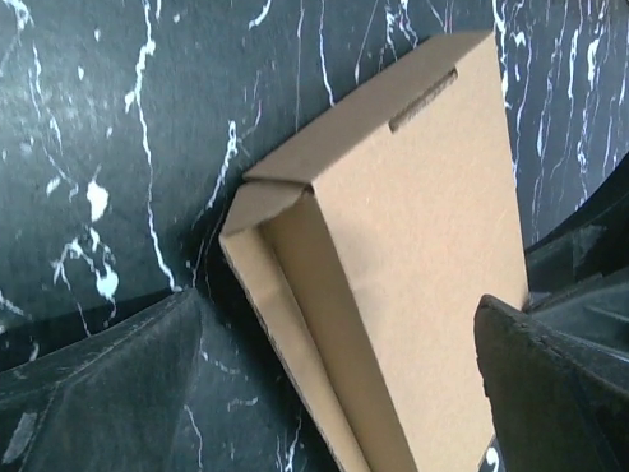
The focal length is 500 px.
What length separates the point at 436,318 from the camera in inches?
8.00

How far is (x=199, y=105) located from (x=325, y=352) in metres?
0.098

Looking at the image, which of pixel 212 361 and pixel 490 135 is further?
pixel 490 135

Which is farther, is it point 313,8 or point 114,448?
point 313,8

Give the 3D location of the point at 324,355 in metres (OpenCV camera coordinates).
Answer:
(0.004, 0.045, 0.189)

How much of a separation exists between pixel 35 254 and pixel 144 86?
51 millimetres

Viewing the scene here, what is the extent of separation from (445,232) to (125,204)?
0.122 metres

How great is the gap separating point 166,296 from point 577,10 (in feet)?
1.270

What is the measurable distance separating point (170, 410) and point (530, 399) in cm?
8.6

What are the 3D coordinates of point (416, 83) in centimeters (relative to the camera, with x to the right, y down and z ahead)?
(3.8, -5.6, 18.3)

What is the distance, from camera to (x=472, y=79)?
201mm

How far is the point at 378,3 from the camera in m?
0.201

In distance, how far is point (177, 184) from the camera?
0.478ft

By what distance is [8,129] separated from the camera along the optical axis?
113mm

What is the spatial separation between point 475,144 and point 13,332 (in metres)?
0.177

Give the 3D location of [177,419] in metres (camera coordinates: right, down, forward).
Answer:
(-0.036, 0.049, 0.133)

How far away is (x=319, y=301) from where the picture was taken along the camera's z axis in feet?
0.557

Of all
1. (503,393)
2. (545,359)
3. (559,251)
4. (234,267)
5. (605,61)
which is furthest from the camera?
(605,61)

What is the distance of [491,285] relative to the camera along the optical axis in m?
0.243

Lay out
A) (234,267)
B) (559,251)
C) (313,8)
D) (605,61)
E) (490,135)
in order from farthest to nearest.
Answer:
(605,61), (559,251), (490,135), (313,8), (234,267)

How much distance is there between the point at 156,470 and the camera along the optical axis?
0.386 feet

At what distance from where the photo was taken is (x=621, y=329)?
0.285 m

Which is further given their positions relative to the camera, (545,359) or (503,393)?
(503,393)
